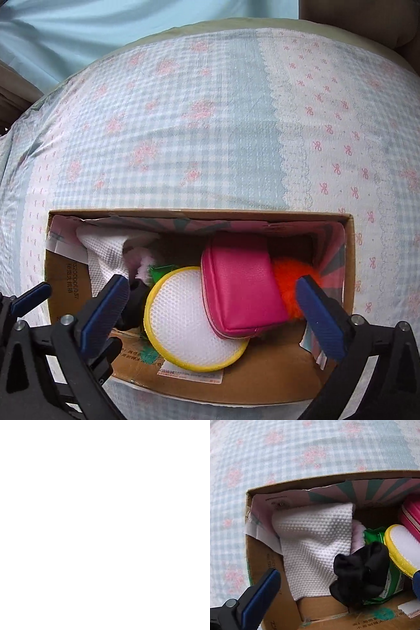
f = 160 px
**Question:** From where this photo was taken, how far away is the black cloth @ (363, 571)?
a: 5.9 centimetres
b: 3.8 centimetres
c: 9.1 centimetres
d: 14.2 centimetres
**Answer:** d

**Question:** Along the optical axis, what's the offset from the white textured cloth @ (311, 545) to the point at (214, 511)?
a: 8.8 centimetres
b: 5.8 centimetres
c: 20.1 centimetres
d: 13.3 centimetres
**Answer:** a

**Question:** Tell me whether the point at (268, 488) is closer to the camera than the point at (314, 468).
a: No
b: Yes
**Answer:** b

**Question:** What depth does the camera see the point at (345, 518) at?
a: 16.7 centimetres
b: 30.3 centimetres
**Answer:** a

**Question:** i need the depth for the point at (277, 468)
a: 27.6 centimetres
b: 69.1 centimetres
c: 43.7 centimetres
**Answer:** a

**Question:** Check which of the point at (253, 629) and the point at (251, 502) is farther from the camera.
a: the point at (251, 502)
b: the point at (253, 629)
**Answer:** a

